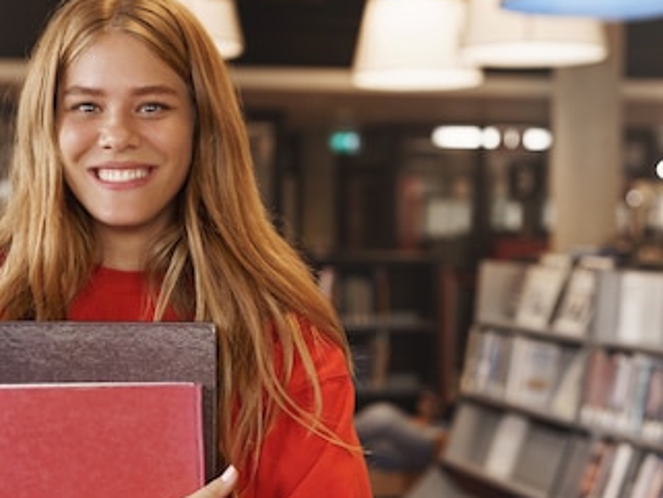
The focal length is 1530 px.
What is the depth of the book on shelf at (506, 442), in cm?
683.6
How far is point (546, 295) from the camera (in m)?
6.660
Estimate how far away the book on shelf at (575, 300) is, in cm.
621.9
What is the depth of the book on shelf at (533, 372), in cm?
665.2
